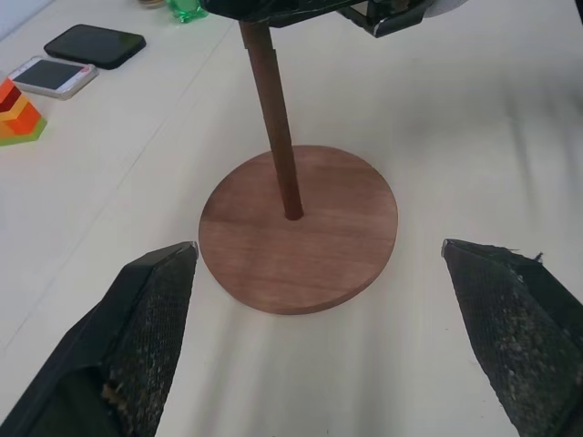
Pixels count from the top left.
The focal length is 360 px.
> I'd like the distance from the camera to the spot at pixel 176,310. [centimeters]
8.6 centimeters from the camera.
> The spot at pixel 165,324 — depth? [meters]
Close to 0.079 meters.
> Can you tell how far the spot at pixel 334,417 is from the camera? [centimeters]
About 19.0 centimeters.
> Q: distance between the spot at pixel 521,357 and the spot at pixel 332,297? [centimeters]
Best guess: 15.3 centimeters.
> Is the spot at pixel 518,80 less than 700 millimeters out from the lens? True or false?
True
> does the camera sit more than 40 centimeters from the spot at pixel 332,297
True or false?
False
